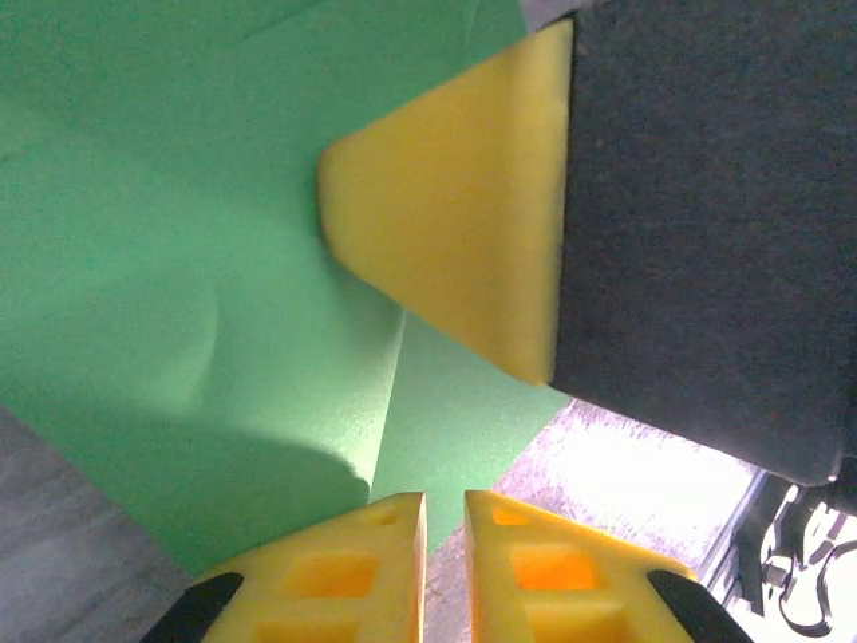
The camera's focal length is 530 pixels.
how far is the hand from the paper at x=174, y=269 at the finger tips
(in centimetres) Round it.
Answer:
6
